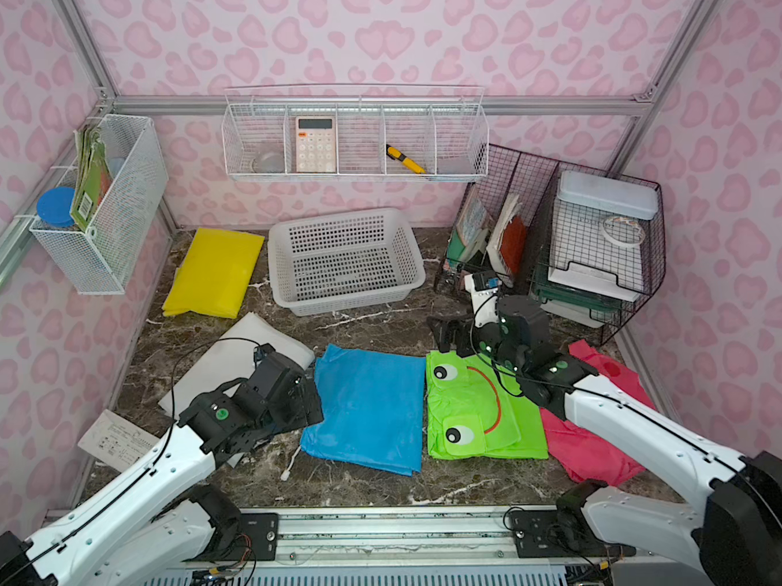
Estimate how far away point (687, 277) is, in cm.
91.3
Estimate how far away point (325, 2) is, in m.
0.841
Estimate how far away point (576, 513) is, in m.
0.649
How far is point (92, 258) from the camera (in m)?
0.743
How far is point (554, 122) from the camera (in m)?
1.030
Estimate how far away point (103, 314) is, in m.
0.961
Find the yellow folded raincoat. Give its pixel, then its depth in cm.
(214, 277), 111.8 cm
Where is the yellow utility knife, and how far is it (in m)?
(393, 152), 0.997 m
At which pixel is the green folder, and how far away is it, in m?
(457, 249), 1.120 m
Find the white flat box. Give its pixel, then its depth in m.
(598, 255), 0.890 m
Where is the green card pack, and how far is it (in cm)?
(94, 180), 74.3 cm
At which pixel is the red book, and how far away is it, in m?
(506, 248), 1.082 m
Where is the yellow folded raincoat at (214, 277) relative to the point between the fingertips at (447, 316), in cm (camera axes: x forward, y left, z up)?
28.2, 54.3, 6.3
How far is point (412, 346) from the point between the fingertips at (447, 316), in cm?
18.7
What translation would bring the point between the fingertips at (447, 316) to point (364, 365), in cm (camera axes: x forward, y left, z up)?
8.9, 15.8, -11.7
